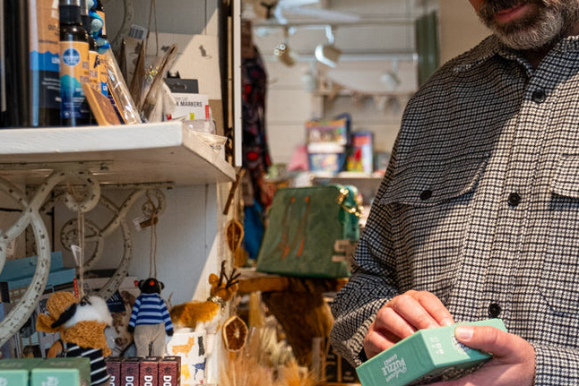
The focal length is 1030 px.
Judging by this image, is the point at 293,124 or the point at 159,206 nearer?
the point at 159,206

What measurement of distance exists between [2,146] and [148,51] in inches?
42.5

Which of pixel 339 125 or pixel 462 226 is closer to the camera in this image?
pixel 462 226

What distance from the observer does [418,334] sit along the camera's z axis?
120cm

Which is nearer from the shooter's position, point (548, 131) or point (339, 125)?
point (548, 131)

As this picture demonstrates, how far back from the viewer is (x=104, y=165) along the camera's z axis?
1336 millimetres

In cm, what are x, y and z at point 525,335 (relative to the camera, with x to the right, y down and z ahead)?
(32, 19, 140)

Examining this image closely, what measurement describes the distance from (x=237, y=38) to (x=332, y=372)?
1.26 m

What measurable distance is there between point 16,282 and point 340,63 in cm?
952

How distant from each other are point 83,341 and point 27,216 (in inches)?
14.2

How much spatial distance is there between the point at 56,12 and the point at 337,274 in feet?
6.69

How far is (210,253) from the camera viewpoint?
224 centimetres

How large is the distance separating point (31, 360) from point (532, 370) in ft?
1.93

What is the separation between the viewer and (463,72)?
173 cm

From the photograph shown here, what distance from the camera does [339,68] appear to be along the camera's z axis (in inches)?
426

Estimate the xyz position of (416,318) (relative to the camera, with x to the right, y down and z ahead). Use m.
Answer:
(0.16, 0.16, 1.33)

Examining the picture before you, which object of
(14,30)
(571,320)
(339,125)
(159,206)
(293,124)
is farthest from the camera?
(293,124)

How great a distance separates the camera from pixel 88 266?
82.0 inches

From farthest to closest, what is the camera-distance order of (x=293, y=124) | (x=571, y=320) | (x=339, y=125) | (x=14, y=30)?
(x=293, y=124), (x=339, y=125), (x=571, y=320), (x=14, y=30)

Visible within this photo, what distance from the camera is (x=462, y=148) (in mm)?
1642

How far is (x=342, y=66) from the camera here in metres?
10.9

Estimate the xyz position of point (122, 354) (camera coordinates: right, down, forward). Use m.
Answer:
(-0.30, 0.29, 1.86)

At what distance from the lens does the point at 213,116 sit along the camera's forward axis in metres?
2.20
